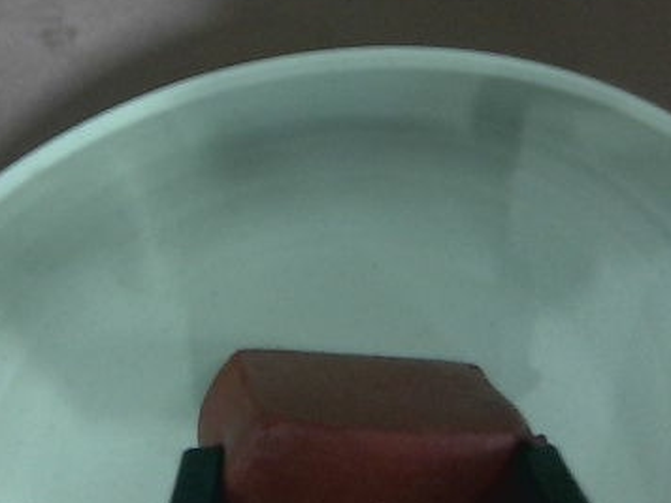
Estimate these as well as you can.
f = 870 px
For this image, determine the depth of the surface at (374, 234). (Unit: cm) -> Roughly 16.1 centimetres.
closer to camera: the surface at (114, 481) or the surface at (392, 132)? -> The surface at (392, 132).
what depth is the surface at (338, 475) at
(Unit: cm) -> Roughly 14.2 centimetres.
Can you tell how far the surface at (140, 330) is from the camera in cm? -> Roughly 16.0 centimetres.
